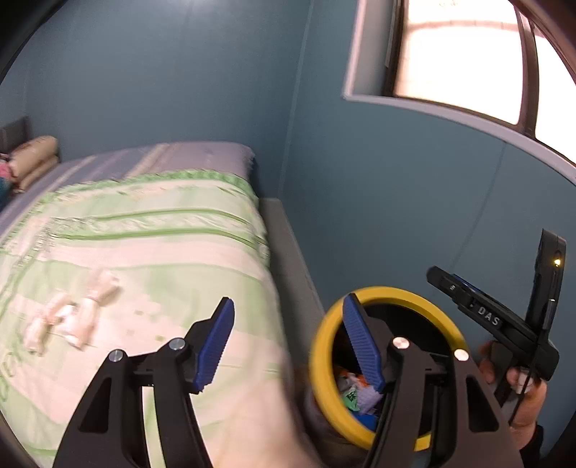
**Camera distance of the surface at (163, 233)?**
I'd say 40.6 cm.

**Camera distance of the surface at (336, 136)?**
I'd say 80.9 cm.

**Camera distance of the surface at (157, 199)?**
I'd say 51.4 cm.

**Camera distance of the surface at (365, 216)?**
I'd say 65.0 cm.

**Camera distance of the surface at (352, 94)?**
I'd say 68.9 cm.

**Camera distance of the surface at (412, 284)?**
I'd say 45.2 cm.

